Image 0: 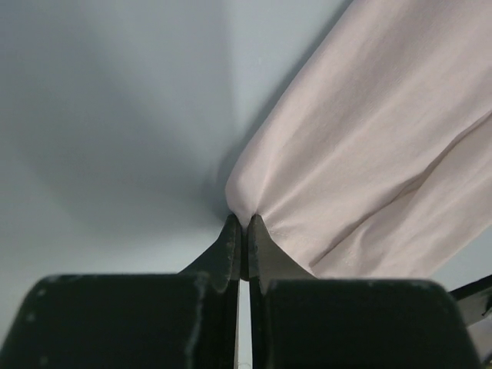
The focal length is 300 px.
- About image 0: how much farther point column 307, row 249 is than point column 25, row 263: 0.052 meters
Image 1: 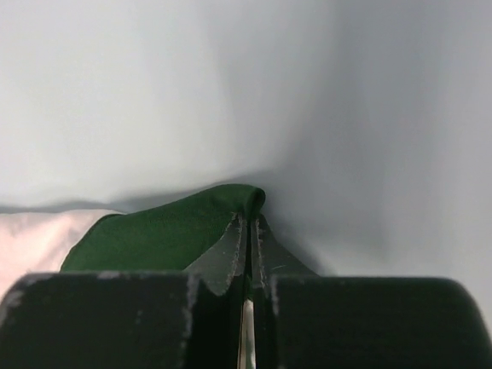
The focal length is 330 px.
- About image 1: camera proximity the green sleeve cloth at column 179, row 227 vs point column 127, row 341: point column 127, row 341
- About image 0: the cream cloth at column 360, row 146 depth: 0.146 meters
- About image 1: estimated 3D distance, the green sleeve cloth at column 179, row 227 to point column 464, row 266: 0.128 meters
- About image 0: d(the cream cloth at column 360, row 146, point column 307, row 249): 0.071 meters
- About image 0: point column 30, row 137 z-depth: 0.100 meters
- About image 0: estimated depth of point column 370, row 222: 0.187 meters
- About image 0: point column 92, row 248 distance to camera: 0.137 meters
